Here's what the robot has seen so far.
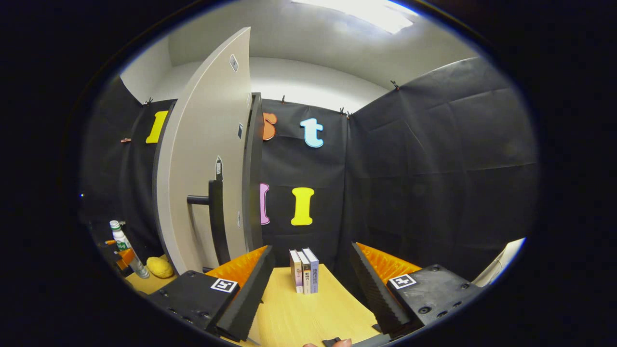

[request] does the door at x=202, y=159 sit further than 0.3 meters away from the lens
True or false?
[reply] False.
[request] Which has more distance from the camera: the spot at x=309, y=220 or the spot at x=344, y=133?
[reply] The spot at x=344, y=133.
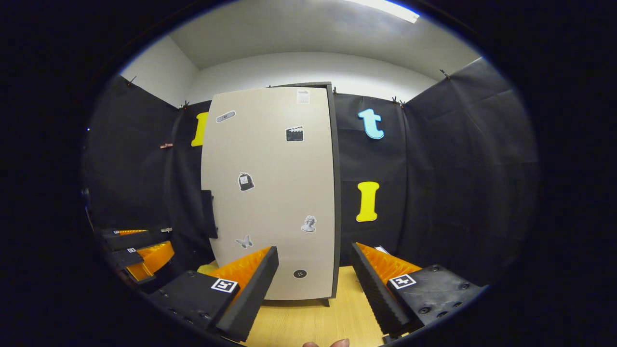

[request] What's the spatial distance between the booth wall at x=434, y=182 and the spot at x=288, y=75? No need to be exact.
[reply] 1.40 meters.
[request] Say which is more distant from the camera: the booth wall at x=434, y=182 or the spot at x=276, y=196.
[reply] The booth wall at x=434, y=182.
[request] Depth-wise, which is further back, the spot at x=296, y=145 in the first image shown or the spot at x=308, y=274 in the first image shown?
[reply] The spot at x=296, y=145 in the first image shown.
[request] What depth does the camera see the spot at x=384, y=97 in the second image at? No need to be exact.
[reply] 0.99 meters.
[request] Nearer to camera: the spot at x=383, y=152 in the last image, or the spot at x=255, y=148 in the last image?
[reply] The spot at x=255, y=148 in the last image.
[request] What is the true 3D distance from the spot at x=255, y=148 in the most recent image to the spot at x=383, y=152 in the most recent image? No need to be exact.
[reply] 0.85 meters.
